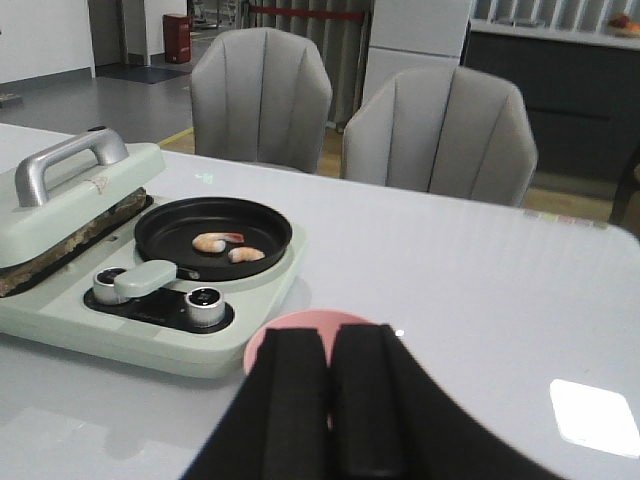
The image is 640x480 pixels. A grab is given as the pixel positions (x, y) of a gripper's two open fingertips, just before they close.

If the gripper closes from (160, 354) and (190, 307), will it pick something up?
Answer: No

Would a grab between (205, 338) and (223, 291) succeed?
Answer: Yes

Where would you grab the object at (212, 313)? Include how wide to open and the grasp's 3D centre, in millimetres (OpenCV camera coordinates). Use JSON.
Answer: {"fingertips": [[176, 328], [238, 305]], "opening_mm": 58, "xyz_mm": [-91, 74, 416]}

